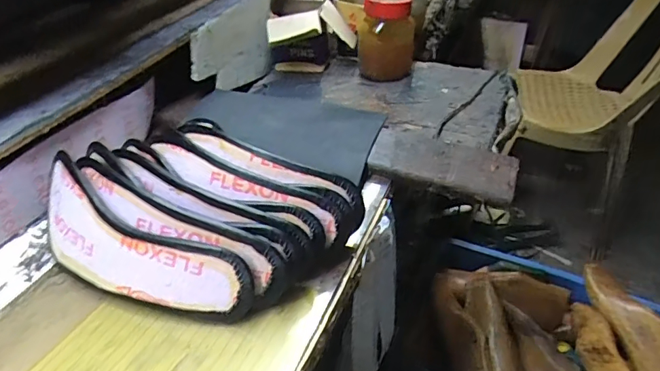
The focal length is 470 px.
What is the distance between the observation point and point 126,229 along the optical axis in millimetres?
356

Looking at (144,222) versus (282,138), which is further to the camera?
(282,138)

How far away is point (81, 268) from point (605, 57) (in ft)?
5.266

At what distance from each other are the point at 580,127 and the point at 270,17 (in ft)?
3.006

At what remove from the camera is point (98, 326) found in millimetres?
358

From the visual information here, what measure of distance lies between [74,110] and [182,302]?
0.234 meters

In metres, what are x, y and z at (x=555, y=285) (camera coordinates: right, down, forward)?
(0.493, 0.220, 1.037)

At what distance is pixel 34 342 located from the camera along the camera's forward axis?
13.69 inches

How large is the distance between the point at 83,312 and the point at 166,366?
0.089 metres

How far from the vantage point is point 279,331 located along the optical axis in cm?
35.9

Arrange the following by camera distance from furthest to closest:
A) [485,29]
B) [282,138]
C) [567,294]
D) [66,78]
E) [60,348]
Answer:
[485,29] > [567,294] > [282,138] > [66,78] > [60,348]

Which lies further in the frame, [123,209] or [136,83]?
[136,83]

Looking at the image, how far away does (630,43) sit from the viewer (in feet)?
4.889

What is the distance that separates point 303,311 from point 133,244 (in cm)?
14.0

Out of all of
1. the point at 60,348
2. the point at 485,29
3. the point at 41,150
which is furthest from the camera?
the point at 485,29

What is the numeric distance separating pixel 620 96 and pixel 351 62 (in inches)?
35.86

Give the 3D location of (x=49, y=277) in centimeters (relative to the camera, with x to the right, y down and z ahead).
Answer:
(-23.6, 7.7, 39.9)

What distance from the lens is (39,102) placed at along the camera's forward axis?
0.461 meters

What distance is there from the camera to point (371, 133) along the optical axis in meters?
0.566

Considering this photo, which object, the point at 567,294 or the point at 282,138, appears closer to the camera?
the point at 282,138

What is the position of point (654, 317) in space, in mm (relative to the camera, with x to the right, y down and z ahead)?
(608, 248, 886)

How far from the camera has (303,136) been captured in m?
0.573

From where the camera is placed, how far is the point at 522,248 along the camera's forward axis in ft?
5.030
